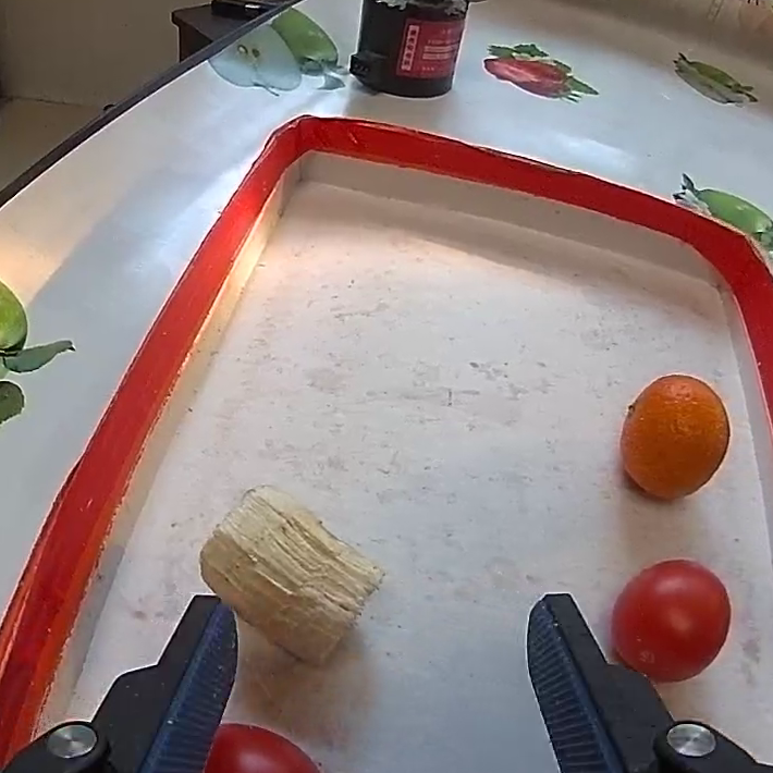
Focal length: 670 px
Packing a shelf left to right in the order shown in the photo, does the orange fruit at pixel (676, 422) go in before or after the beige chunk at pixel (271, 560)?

After

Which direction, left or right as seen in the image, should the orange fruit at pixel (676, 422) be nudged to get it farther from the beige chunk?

Right

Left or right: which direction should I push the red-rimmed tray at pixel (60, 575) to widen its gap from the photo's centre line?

Left

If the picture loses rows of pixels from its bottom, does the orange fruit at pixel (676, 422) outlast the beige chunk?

Yes

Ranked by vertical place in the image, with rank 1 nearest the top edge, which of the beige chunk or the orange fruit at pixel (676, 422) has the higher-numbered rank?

The beige chunk

